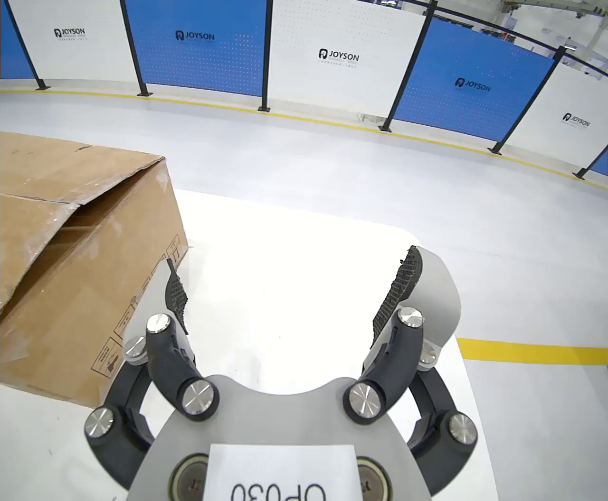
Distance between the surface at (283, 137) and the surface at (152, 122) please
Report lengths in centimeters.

roughly 121 centimetres

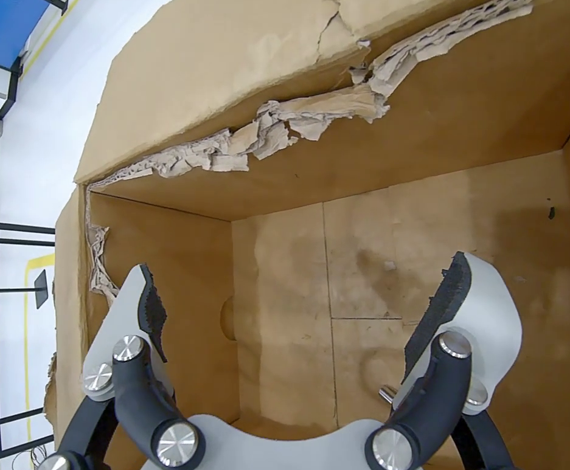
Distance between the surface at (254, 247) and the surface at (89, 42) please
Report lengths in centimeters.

roughly 284 centimetres

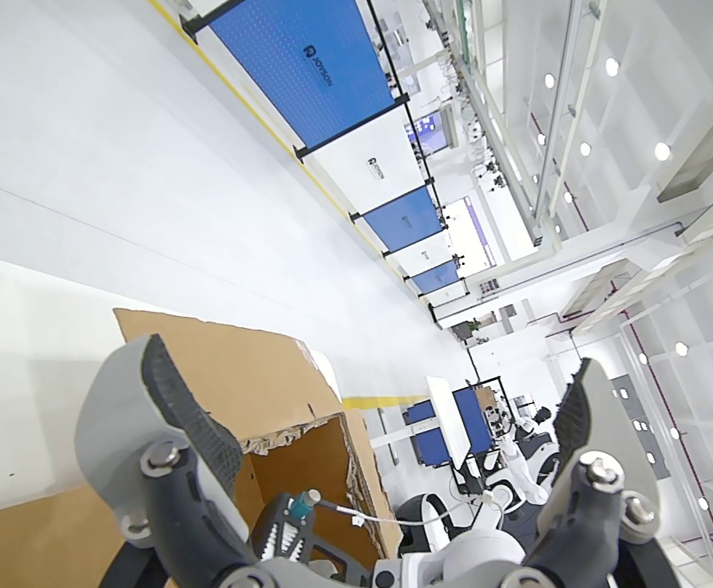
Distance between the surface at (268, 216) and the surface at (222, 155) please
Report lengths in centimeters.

roughly 46 centimetres

